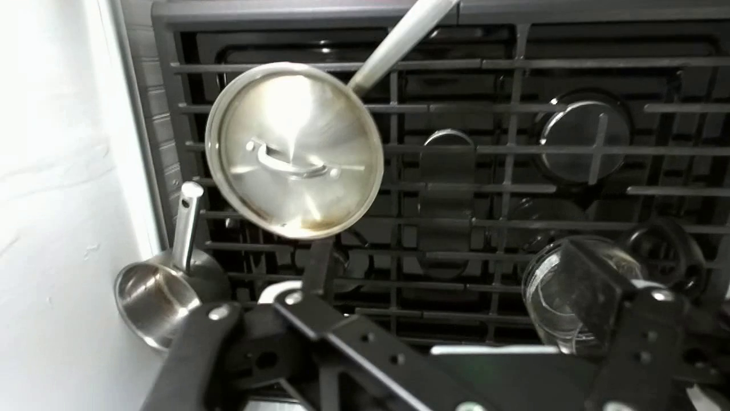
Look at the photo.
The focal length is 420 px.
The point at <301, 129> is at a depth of 43.9 cm.
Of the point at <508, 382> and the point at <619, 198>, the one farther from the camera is the point at <619, 198>.
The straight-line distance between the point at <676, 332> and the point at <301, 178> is 38.9 cm.
